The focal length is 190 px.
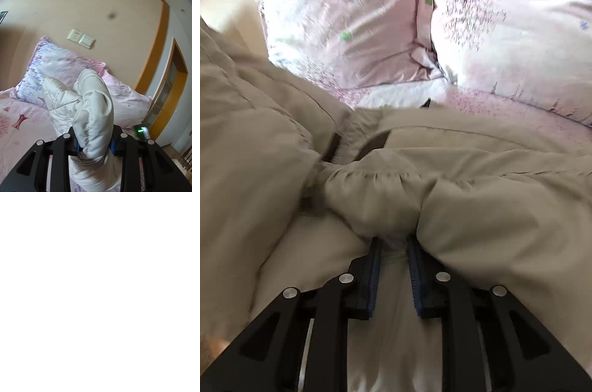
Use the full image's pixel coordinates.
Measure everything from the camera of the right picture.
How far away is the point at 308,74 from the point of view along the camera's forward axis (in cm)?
31.3

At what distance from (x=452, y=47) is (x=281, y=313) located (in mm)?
383

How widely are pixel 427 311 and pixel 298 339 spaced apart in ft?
0.17

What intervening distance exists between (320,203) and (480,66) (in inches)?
12.30

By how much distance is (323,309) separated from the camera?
0.05 m

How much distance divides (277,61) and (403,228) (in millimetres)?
515

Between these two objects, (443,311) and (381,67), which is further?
(381,67)

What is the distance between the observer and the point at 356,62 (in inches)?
11.43

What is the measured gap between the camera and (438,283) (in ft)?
0.23

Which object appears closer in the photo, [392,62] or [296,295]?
[296,295]

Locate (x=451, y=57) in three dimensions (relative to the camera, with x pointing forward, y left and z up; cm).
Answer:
(25.3, -9.9, 24.8)

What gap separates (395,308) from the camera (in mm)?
91

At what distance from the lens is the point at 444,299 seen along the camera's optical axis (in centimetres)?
6.5

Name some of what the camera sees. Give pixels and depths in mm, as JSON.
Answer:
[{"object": "jacket", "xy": [500, 217], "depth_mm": 80}]

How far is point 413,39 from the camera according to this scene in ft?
0.90

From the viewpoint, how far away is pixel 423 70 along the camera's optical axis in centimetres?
30.4

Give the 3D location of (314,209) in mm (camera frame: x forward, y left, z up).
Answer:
(122, 57, -9)

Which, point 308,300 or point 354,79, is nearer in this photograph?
point 308,300
